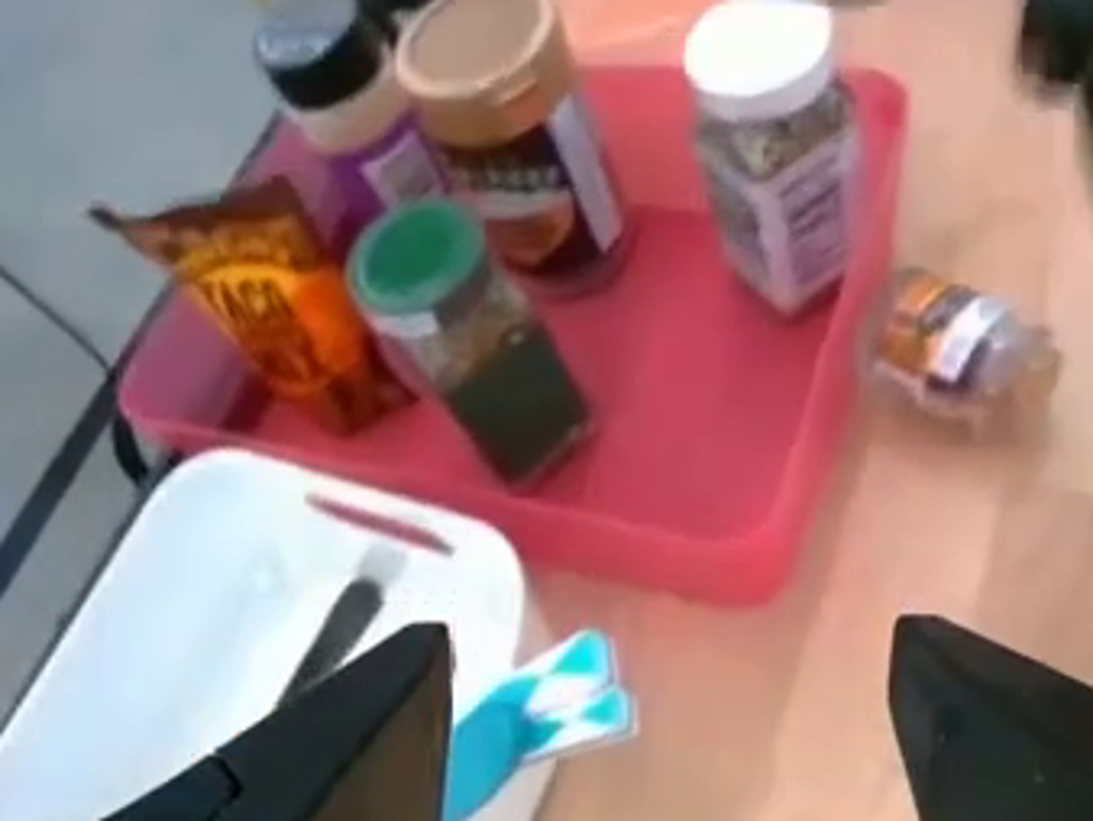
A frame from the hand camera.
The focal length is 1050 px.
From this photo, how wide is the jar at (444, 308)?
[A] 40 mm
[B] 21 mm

A

